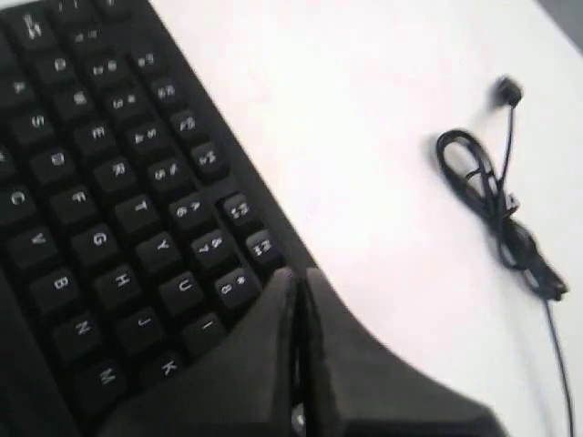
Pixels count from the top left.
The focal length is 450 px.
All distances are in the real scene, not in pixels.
The direct distance between the point at 433,255 and the point at 262,140 works out to 4.5 inches.
The direct distance between the point at 369,364 and the point at 35,144 works out to 6.7 inches.
The direct distance between the point at 492,318 and the point at 264,194 works out to 5.6 inches.
The image puts the point at 342,265 at a depth of 9.1 inches.
Subtracting the depth of the point at 35,144 from that of the point at 433,255 gives 2.5 inches.
Of the point at 262,140 and the point at 264,194, the more distant from the viewpoint is the point at 262,140.
The camera is separated from the point at 369,364 by 2.8 inches.
